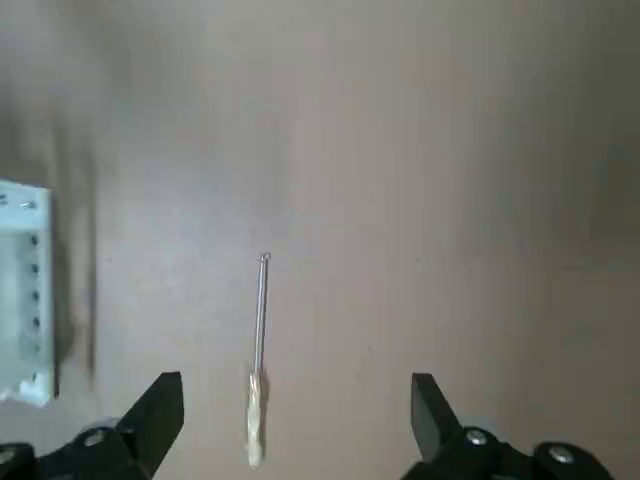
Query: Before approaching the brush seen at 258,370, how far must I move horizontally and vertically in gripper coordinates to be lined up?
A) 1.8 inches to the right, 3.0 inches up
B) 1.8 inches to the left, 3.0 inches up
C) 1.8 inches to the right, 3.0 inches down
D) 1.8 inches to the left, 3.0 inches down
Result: D) 1.8 inches to the left, 3.0 inches down
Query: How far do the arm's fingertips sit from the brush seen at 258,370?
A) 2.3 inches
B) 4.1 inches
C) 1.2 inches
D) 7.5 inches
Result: D) 7.5 inches
